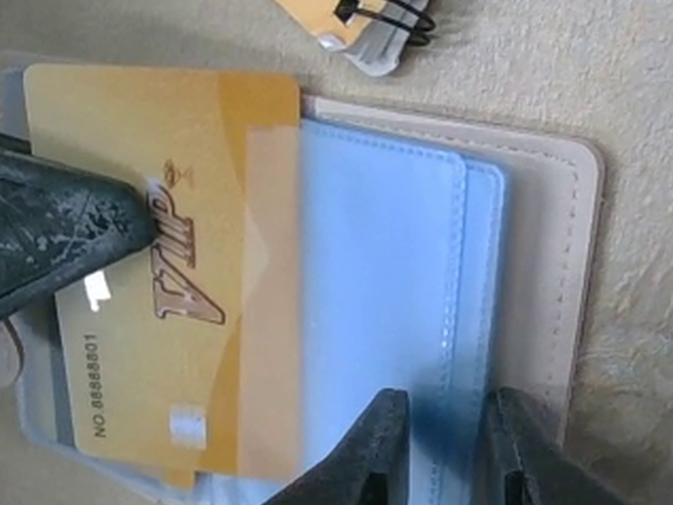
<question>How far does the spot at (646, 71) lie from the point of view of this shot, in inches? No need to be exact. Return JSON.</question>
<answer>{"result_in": 5}</answer>
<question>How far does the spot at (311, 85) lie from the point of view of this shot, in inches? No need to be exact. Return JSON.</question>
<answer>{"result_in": 7}</answer>
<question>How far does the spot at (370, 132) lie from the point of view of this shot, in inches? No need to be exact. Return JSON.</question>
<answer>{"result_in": 6}</answer>
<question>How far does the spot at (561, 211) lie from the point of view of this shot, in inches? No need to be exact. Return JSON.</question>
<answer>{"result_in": 5}</answer>
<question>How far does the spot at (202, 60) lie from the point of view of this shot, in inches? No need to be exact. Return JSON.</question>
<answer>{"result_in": 7}</answer>
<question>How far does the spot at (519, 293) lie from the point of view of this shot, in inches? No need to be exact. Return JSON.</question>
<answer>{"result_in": 6}</answer>
